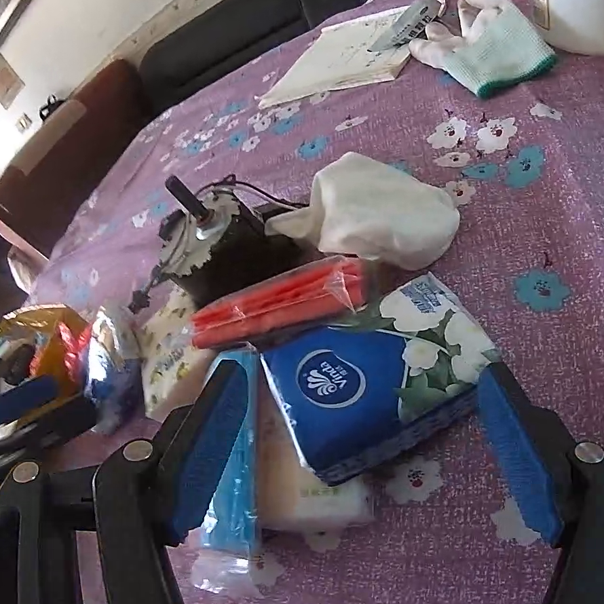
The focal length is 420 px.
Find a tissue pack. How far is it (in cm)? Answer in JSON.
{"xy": [362, 387], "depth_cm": 12.9}
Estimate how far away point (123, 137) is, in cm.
152.8
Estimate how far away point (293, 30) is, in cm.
131.3
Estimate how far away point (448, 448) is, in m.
0.137
